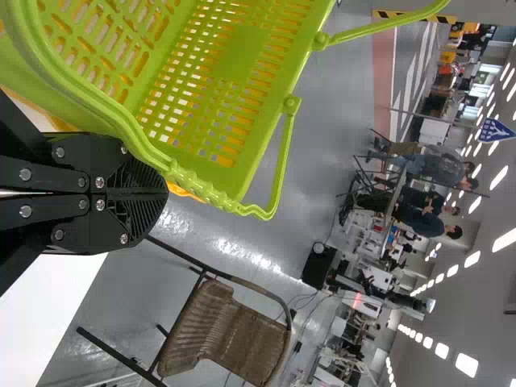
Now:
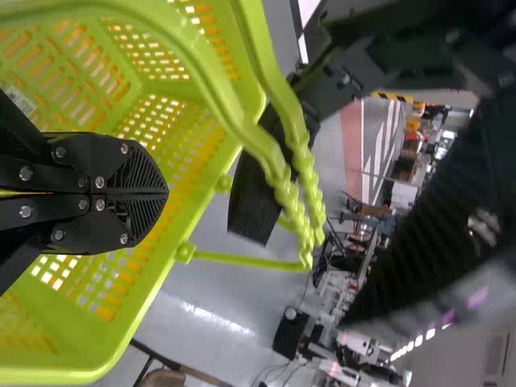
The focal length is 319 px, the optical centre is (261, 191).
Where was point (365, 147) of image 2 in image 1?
[395, 83]
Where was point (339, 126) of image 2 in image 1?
[370, 61]
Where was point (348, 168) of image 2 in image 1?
[377, 104]
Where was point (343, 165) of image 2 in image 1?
[372, 101]
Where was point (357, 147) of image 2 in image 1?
[387, 82]
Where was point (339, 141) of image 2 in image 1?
[368, 74]
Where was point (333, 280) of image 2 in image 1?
[358, 219]
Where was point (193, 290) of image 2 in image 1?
[231, 220]
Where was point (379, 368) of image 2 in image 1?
[404, 297]
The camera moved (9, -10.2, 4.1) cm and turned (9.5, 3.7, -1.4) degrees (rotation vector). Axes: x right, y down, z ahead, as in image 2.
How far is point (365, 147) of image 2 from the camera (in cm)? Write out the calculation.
Match in image 1: (395, 83)
Lens distortion: small
With the camera's turn undone = (395, 83) rotated by (-9.5, -3.7, 1.4) degrees = (368, 144)
Shift in x = 368 - 365 = 3 px, too small to triangulate
Depth by eye ≈ 595.5 cm
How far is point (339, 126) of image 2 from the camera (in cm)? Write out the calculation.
Match in image 1: (370, 61)
Lens distortion: small
With the camera's turn undone = (370, 61) rotated by (-9.5, -3.7, 1.4) degrees = (345, 123)
Shift in x = 345 - 339 = 6 px, too small to triangulate
Depth by eye ≈ 424.9 cm
